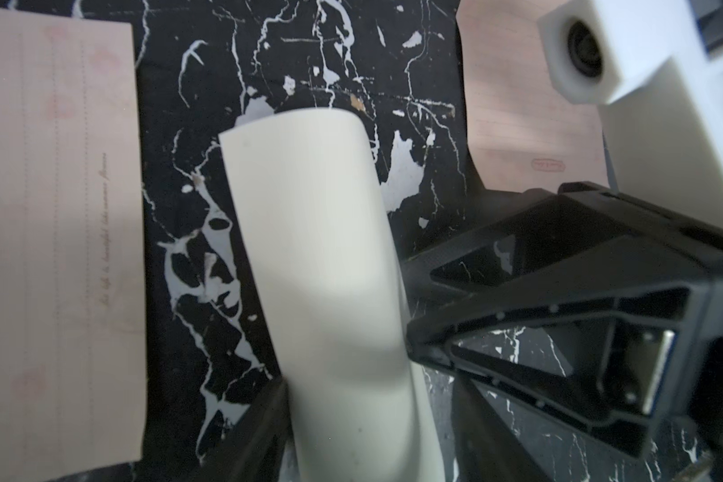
Left or right of the claw is the lined tan sheet at pixel (48,283)?
=> left
